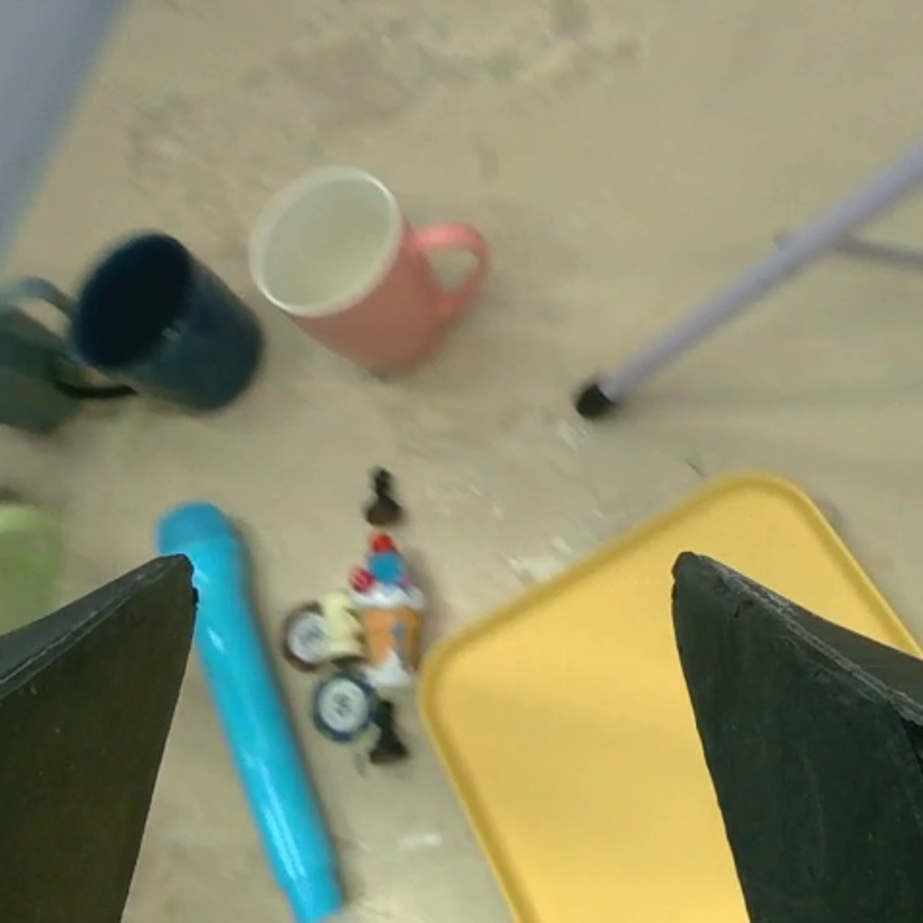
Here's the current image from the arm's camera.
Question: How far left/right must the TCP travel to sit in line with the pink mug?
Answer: Left 5.3cm.

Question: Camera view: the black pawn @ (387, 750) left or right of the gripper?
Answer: Left.

